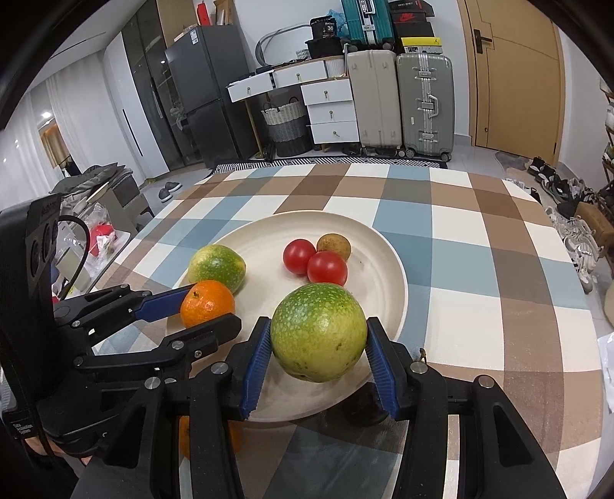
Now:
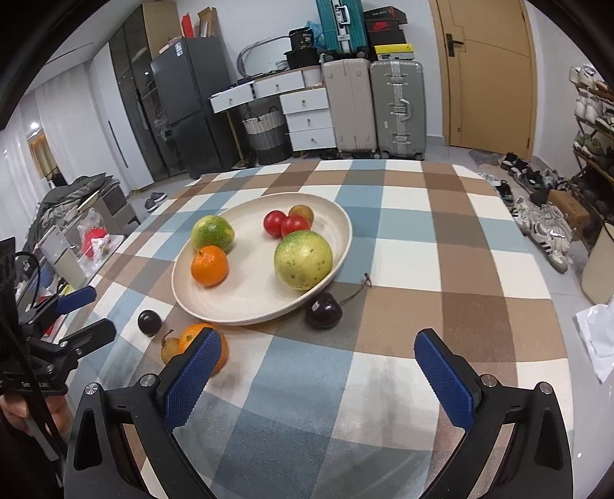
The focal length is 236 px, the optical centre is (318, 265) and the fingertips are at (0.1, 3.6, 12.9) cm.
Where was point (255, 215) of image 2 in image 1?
[272, 238]
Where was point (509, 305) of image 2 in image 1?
[566, 382]
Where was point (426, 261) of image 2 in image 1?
[490, 325]
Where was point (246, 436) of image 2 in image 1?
out of view
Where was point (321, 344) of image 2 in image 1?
[357, 443]
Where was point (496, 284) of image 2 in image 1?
[557, 355]
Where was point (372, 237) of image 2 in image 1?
[426, 284]
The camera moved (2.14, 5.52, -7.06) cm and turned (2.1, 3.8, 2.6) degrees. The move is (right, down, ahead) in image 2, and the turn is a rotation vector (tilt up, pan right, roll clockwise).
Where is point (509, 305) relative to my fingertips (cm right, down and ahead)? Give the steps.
Same point in image 1: (566, 382)
Lens distortion: too large to triangulate
Depth by eye ≈ 17.4 cm
Right of the camera ≈ 18.9 cm
Down from the camera ≈ 3.9 cm
From the fingertips = (right, down, depth) − fingertips = (18.9, 3.9, 17.4) − (0.1, 3.6, 12.9) = (18.8, 0.3, 4.5) cm
Would closing now pinch that exact spot? no
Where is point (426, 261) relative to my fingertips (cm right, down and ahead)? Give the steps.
Same point in image 1: (490, 325)
Lens distortion: too large to triangulate
Depth by eye ≈ 23.6 cm
Right of the camera ≈ 11.7 cm
Down from the camera ≈ -0.4 cm
From the fingertips = (right, down, depth) − fingertips = (11.7, -0.4, 23.6) − (0.1, 3.6, 12.9) = (11.6, -4.0, 10.7) cm
Would closing now pinch that exact spot? no
